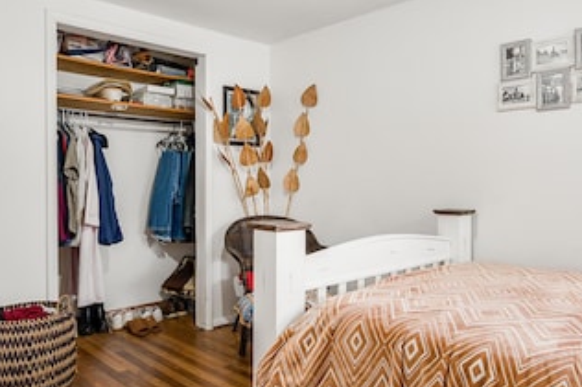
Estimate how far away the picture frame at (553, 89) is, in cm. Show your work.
Edges: (553, 70), (553, 110)
Physical span: about 19.1 cm
Span in the image = 110 - 70 = 40 px
Focal length: about 480 px
Depth = focal length * physical span / span in the image = 480 * 19.1 / 40 = 229.2 cm
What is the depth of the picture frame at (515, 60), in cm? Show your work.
Edges: (515, 40), (515, 79)
Physical span: about 20.1 cm
Span in the image = 79 - 40 = 39 px
Depth = focal length * physical span / span in the image = 480 * 20.1 / 39 = 247.4 cm
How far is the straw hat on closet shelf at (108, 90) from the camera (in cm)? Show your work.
Edges: (84, 90), (130, 100)
Physical span: about 32.2 cm
Span in the image = sqrt((130 - 84)^2 + (100 - 90)^2) = 47 px
Depth = focal length * physical span / span in the image = 480 * 32.2 / 47 = 328.9 cm
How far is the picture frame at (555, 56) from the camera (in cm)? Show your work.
Edges: (532, 54), (573, 54)
Physical span: about 20.2 cm
Span in the image = 573 - 532 = 41 px
Depth = focal length * physical span / span in the image = 480 * 20.2 / 41 = 236.5 cm
